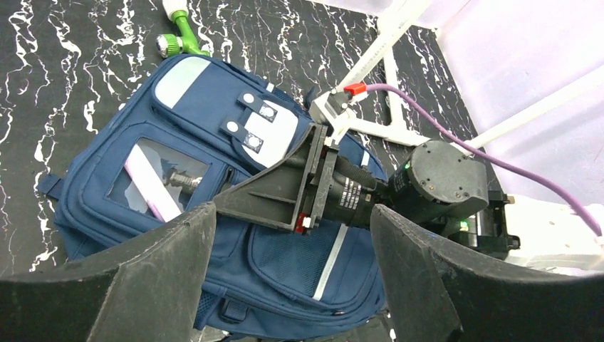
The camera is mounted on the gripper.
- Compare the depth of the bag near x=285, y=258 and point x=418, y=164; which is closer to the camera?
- It's point x=418, y=164.
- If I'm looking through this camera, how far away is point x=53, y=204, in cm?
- I'd estimate 39.5 centimetres.
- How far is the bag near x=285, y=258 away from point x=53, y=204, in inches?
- Roughly 12.3 inches in a straight line.
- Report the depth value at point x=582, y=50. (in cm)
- About 66.6 centimetres.
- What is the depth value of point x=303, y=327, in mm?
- Around 372 millimetres.
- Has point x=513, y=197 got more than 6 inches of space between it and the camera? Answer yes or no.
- Yes
